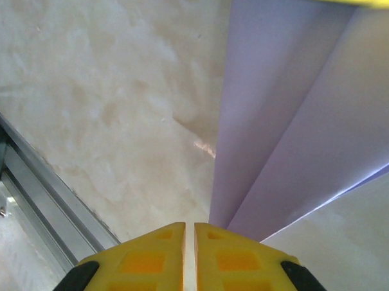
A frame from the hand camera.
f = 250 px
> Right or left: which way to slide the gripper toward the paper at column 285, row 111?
Right
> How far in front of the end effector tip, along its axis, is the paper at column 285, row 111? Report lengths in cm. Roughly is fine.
2 centimeters
